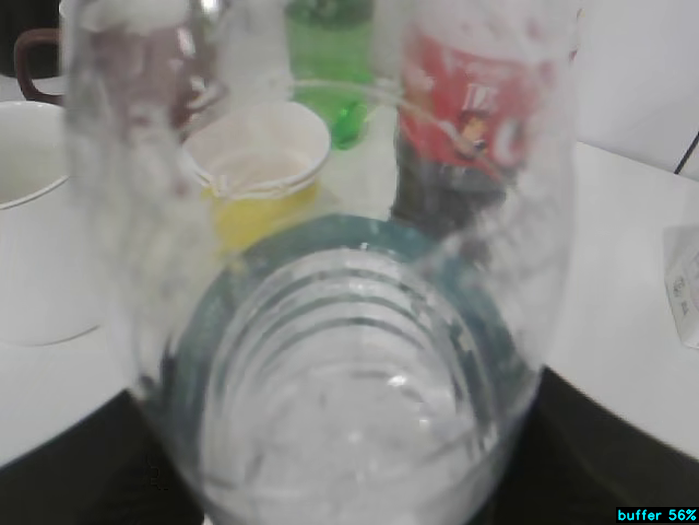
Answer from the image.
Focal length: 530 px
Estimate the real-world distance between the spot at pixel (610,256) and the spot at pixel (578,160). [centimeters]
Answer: approx 8.1cm
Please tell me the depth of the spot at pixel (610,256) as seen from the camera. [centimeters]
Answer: The spot at pixel (610,256) sits about 28.5cm away.
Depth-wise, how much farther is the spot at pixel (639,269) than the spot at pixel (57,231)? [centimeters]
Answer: That's about 4.8cm.
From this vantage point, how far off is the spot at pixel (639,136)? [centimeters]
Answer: Close to 35.2cm.
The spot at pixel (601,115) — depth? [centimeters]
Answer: I'd estimate 35.5cm.
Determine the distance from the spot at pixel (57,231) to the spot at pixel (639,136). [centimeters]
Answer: They're about 34.2cm apart.
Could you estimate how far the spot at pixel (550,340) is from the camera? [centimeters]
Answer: 25.2cm from the camera.
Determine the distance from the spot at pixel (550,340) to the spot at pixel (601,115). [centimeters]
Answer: I'd say 18.0cm.
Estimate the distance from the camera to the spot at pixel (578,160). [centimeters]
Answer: It's about 34.0cm away.
